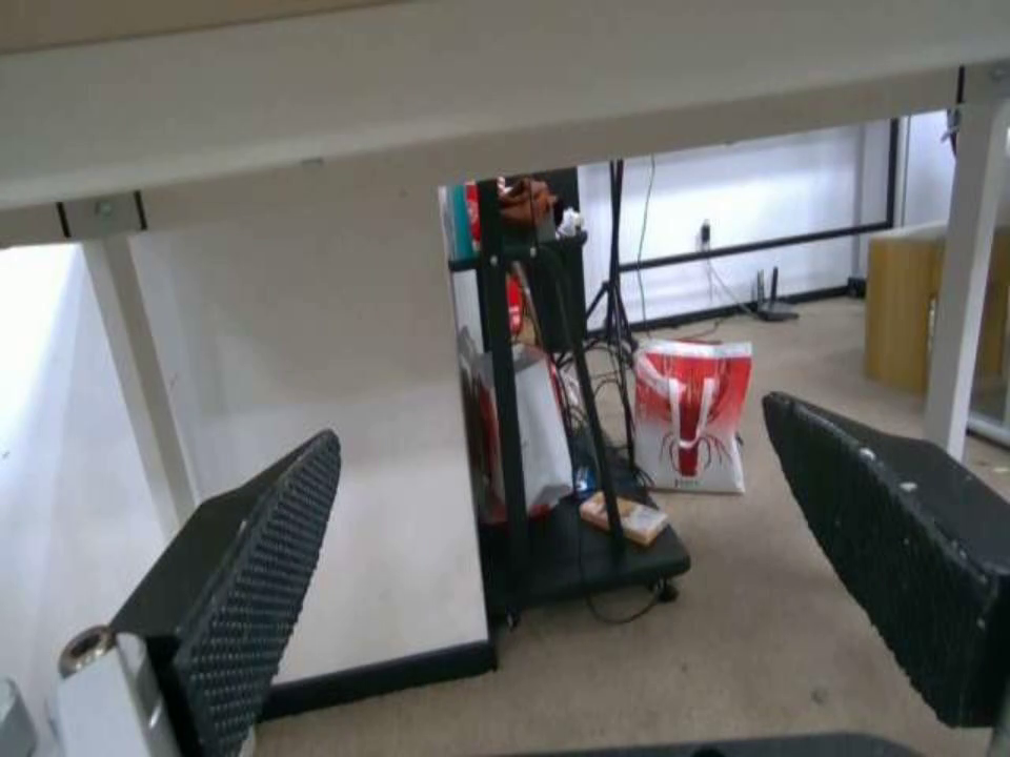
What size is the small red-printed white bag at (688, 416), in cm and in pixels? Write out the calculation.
Real size ≈ 26.1 cm
Edge pixels: (635, 415), (738, 417)
Size in pixels = sqrt((738 - 635)^2 + (417 - 415)^2) = 103 px
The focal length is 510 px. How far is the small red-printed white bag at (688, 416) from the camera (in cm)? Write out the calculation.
Depth = focal length * real size / size in pixels = 510 * 26.1 / 103 = 129.2 cm
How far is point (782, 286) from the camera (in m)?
3.089
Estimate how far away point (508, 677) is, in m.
0.957
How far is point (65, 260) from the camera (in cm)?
75.7
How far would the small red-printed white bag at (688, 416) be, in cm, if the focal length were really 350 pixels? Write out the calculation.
Depth = focal length * real size / size in pixels = 350 * 26.1 / 103 = 88.7 cm
